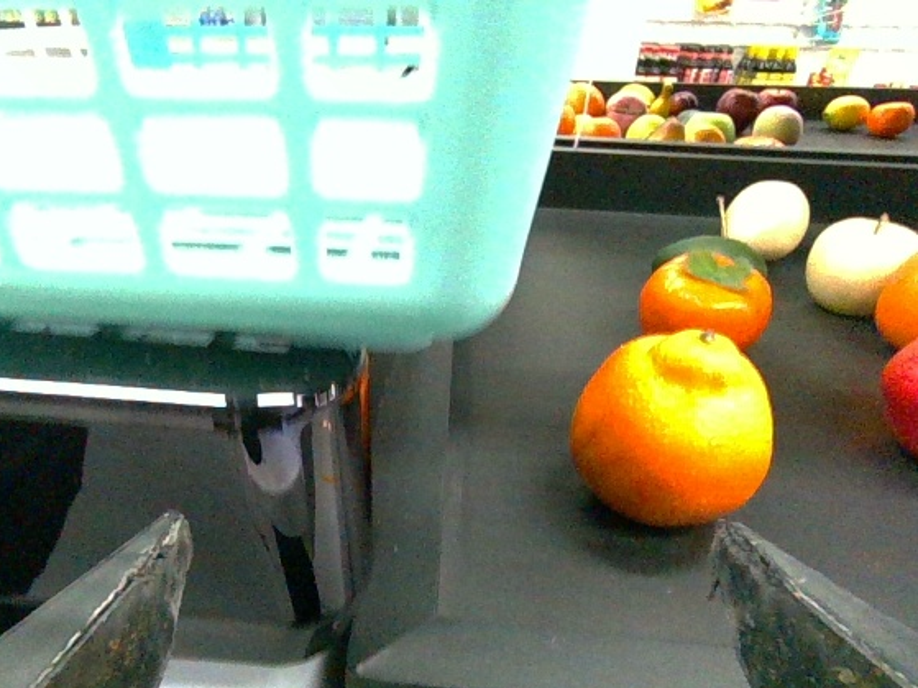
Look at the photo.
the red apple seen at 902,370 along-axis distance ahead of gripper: 218 mm
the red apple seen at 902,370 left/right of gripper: right
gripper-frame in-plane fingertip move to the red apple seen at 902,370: right: 253 mm / down: 83 mm
